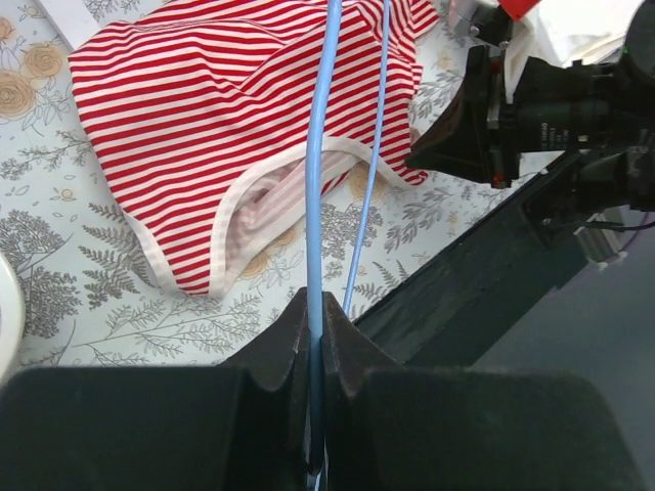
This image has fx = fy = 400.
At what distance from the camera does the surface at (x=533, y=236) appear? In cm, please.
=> Approximately 48.8 cm.
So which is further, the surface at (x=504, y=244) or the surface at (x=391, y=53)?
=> That would be the surface at (x=504, y=244).
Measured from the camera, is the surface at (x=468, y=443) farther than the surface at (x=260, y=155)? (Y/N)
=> N
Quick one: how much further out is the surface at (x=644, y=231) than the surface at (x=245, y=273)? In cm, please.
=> 17.1 cm.
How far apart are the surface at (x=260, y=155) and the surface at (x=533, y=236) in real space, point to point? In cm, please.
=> About 35.0 cm, straight-line.
